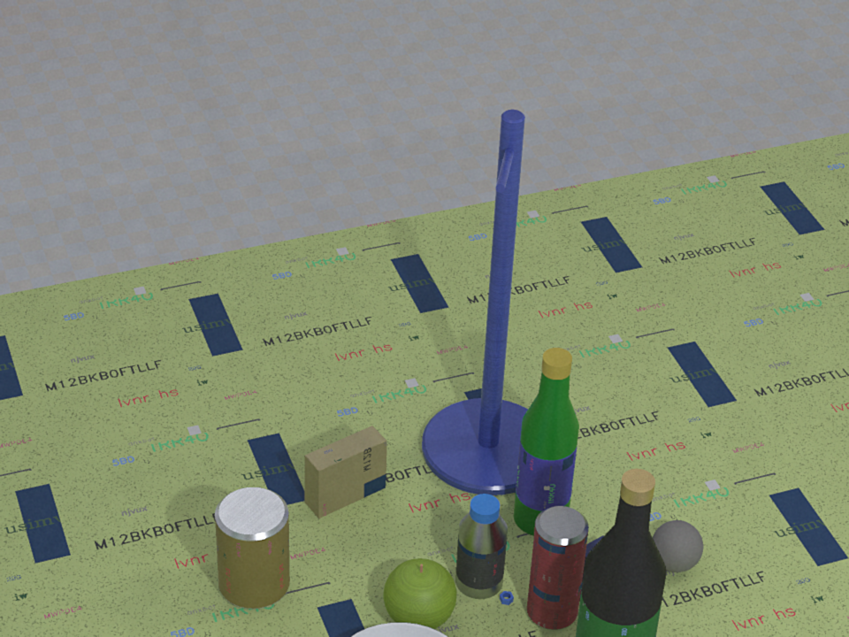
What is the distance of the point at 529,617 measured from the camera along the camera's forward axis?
197.3cm

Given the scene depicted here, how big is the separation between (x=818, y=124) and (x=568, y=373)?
2594 millimetres

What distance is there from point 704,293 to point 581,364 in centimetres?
21.4

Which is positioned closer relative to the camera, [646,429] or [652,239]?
[646,429]

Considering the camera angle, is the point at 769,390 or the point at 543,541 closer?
the point at 543,541

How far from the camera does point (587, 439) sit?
218.6cm

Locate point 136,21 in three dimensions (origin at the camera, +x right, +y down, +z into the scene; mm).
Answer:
(-692, -713, 4613)

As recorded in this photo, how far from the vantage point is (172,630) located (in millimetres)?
1950

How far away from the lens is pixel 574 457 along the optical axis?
6.606ft

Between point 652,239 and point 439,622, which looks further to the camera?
point 652,239

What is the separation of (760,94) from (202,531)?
2.72m

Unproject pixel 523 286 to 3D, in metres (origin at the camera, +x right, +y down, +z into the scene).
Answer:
(0.124, -0.040, 2.394)

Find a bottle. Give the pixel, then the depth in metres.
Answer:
[546, 444], 1.978 metres

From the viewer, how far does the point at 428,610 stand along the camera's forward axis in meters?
1.92

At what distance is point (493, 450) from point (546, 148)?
7.192 ft

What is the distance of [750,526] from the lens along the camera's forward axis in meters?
2.09

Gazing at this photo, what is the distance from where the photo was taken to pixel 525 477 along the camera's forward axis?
6.636 feet

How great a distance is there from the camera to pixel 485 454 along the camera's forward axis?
2141 mm
